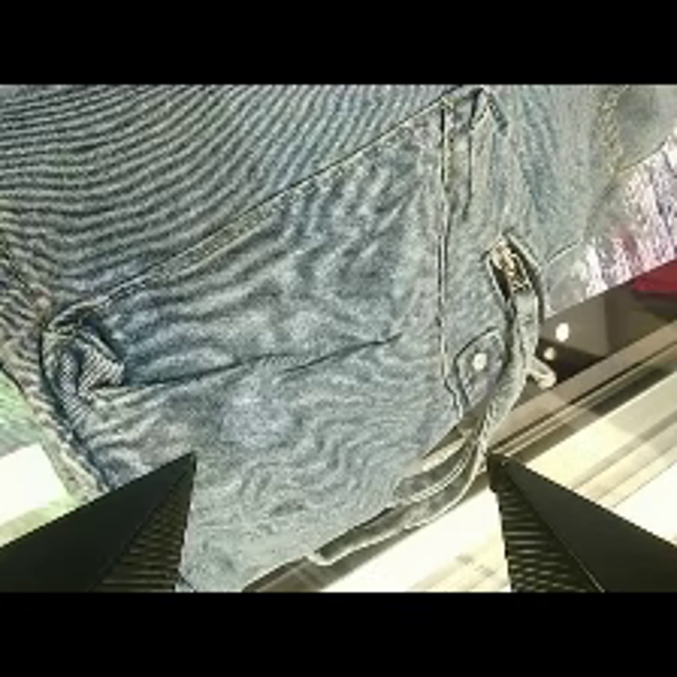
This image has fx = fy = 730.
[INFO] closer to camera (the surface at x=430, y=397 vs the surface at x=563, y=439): surface at x=430, y=397
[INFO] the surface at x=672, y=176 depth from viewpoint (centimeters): 38.3
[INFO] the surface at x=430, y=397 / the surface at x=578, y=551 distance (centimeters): 21.8
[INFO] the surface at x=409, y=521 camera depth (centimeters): 32.2
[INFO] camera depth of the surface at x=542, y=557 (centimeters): 9.2
